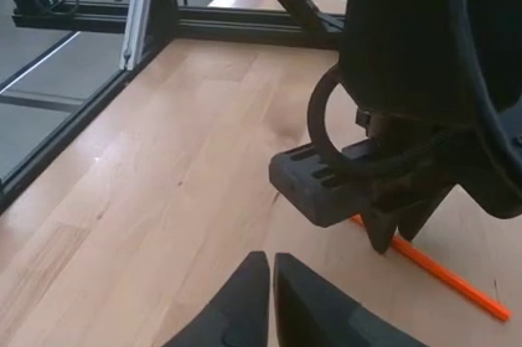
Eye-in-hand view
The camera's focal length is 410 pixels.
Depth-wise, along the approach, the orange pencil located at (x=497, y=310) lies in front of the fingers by 0.12 metres.
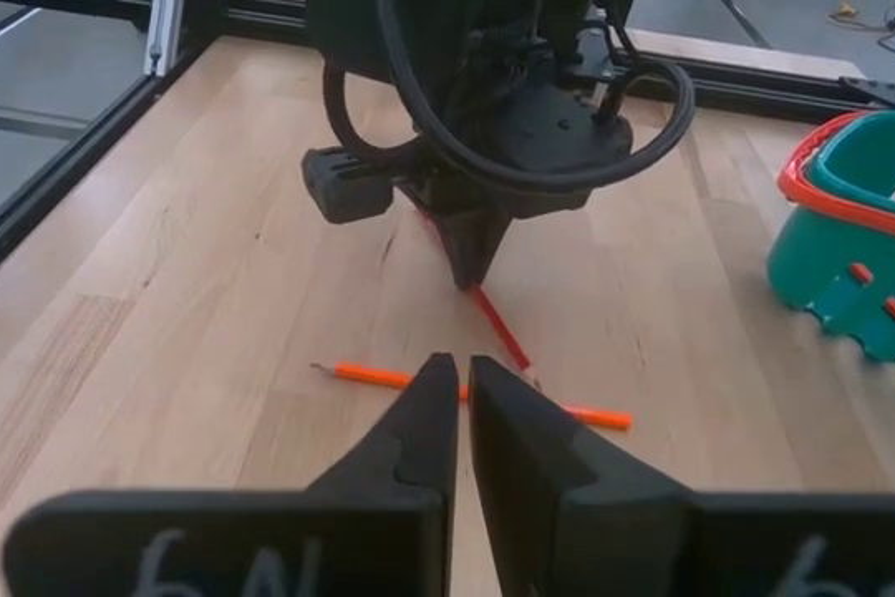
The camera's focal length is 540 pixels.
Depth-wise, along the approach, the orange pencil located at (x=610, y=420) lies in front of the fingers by 0.15 metres.
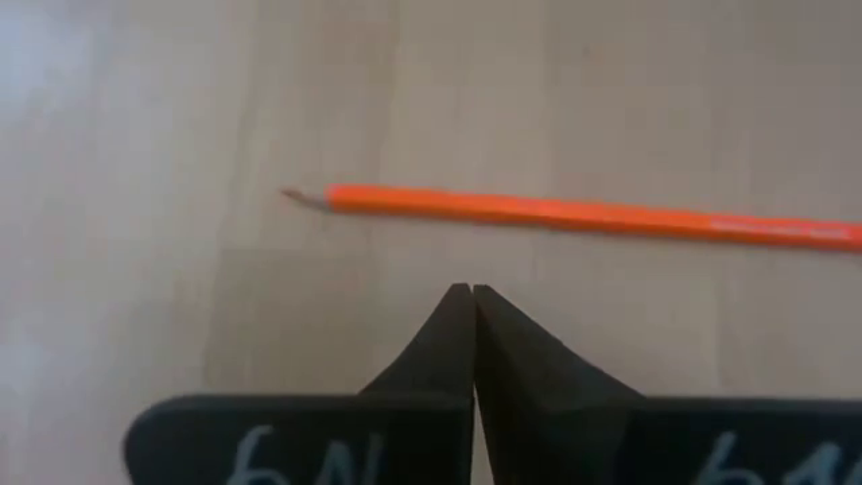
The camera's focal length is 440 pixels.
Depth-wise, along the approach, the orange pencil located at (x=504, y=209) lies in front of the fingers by 0.02 metres.
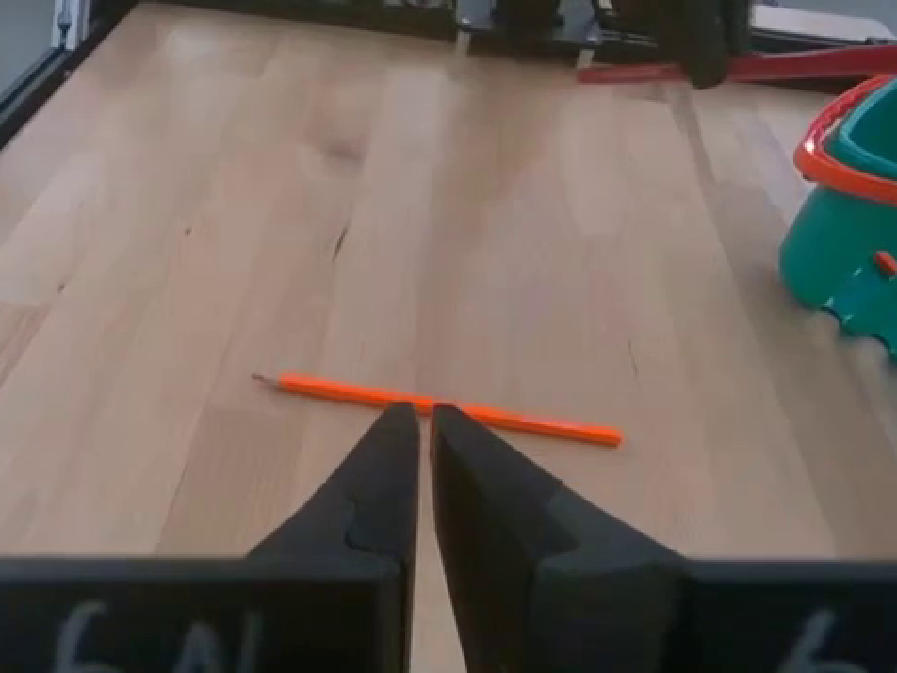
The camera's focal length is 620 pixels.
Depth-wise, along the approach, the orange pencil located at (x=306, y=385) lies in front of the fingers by 0.17 metres.
